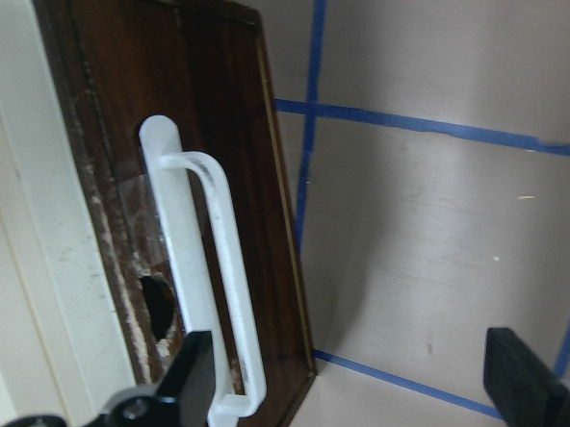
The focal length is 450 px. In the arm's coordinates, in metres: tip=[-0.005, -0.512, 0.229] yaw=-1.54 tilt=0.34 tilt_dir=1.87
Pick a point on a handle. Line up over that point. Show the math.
Handle: pixel (168, 163)
Spot straight below the gripper: (426, 198)
Error right in the picture: about -0.116 m
Error up in the picture: about 0.050 m
Picture right, in the arm's axes = (cos(yaw), sin(yaw)) = (cos(-1.54), sin(-1.54)) = (0.031, -1.000)
Picture up, in the arm's axes = (-sin(yaw), cos(yaw)) = (1.000, 0.031)
Move = error right * picture right + error up * picture up = -0.116 * (0.031, -1.000) + 0.050 * (1.000, 0.031) = (0.046, 0.118) m
Goal = tip + move = (-0.005, -0.512) + (0.046, 0.118) = (0.041, -0.394) m
Distance to move = sqrt(0.046^2 + 0.118^2) = 0.127 m
Lined up already (within 0.02 m)? 0.127 >= 0.02, so no
